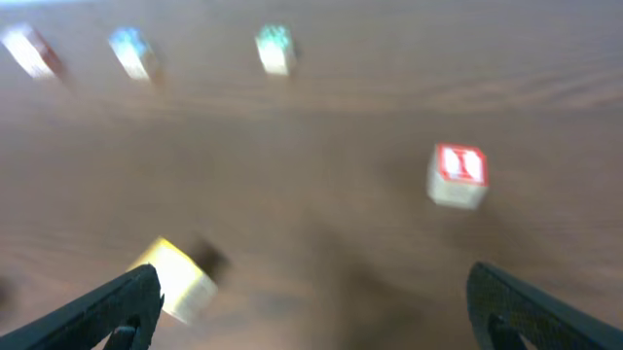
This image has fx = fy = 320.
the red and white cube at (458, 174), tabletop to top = 3.1 cm
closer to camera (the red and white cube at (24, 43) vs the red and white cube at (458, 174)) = the red and white cube at (458, 174)
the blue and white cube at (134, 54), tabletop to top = 3.7 cm
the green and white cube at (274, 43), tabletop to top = 3.3 cm
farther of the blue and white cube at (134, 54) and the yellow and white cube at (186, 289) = the blue and white cube
